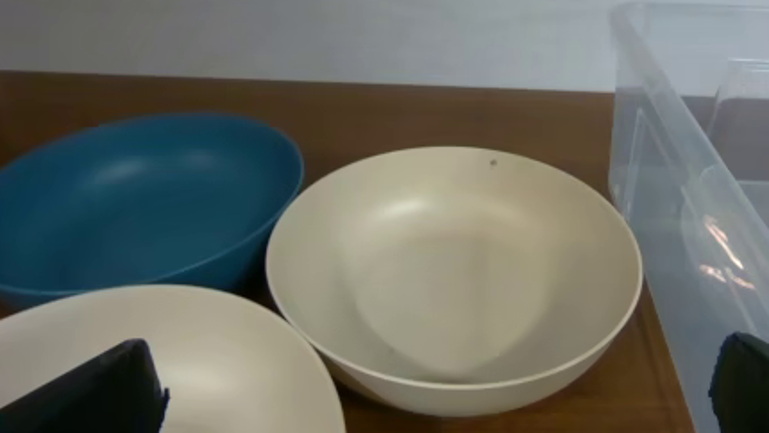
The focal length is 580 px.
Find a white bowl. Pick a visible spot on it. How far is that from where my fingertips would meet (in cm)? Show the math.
Where the fingertips would meet: at (438, 369), depth ≈ 9.5 cm
White bowl: at (455, 258), depth ≈ 37.5 cm
Ahead = object depth - fingertip depth = 37.5 - 9.5 = 28.0 cm
Right of the fingertips ≈ 0.8 cm
Down from the fingertips ≈ 2.7 cm
Distance = sqrt(ahead^2 + right^2 + down^2) = sqrt(28.0^2 + 0.8^2 + 2.7^2) = 28.1 cm
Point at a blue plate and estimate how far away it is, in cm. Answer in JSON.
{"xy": [145, 201], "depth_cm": 42.6}
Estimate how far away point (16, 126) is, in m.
0.538
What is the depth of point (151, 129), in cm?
44.8
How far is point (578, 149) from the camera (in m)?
0.510
